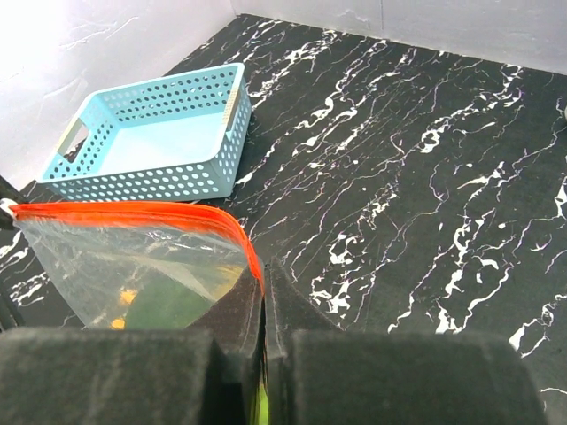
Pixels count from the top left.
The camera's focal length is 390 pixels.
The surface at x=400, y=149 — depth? Looks like 50.8 centimetres.
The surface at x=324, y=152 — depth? Looks like 54.0 centimetres.
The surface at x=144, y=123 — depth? Looks like 69.0 centimetres.
